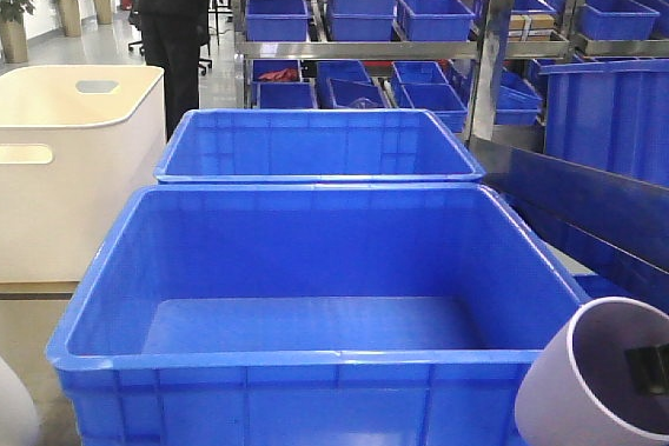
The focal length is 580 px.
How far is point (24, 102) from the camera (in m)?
1.004
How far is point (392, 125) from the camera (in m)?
1.017
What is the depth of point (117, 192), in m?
0.755
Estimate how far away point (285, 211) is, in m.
0.706
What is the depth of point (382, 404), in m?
0.448
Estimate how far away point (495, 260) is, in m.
0.650
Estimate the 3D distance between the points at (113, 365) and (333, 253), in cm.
37.1
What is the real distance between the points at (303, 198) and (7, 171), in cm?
37.4
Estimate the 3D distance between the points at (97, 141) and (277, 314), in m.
0.311
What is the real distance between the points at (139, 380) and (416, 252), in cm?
41.0
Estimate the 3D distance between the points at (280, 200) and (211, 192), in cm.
8.4
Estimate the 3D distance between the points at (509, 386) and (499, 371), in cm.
1.4
